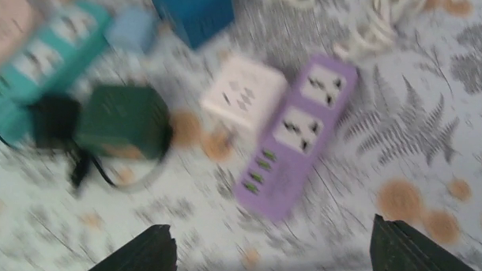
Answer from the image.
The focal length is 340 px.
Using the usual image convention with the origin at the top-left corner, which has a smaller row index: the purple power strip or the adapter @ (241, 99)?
The adapter.

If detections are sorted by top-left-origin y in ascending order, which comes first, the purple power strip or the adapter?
The adapter.

